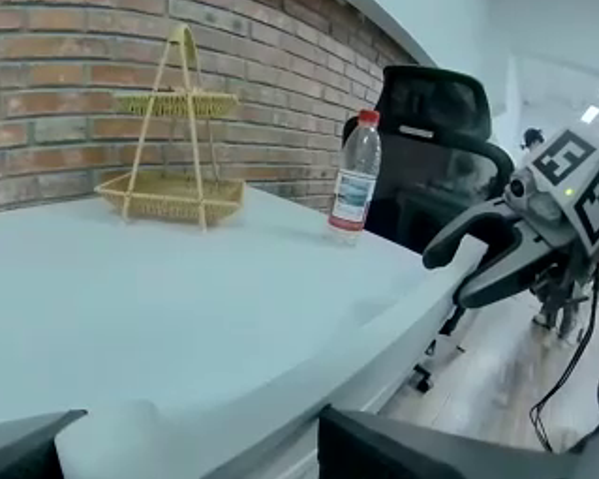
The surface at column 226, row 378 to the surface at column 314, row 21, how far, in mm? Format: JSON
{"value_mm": 1088}
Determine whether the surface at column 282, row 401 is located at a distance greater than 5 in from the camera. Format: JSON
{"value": false}
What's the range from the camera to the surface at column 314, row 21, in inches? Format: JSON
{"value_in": 34.3}
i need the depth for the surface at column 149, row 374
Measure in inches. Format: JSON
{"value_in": 5.0}
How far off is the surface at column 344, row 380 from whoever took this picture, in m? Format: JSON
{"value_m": 0.097}
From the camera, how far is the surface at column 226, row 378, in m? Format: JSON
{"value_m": 0.143}
